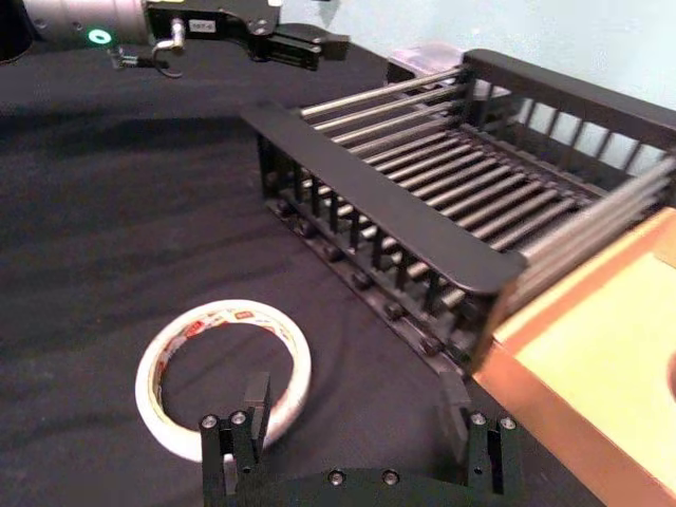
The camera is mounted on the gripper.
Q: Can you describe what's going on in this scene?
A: A black gripper is open above a dark cloth surface, with a roll of white tape lying nearby. A black rack with silver metal bars stands beyond it, next to an orange-edged box-like object on the right. Part of another robot arm with a glowing green light reaches in at the upper left, and a pale wall is behind.
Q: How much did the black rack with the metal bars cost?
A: I can't tell the rack's price from a photo.
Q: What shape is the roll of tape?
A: It's a round ring with a wide open center.
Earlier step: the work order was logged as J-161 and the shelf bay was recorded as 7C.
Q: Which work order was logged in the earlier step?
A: Work order J-161
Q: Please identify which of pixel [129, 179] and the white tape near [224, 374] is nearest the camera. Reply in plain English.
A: The closer one is the white tape near [224, 374].
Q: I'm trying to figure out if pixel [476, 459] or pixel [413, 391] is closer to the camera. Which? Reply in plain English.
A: That's pixel [476, 459].
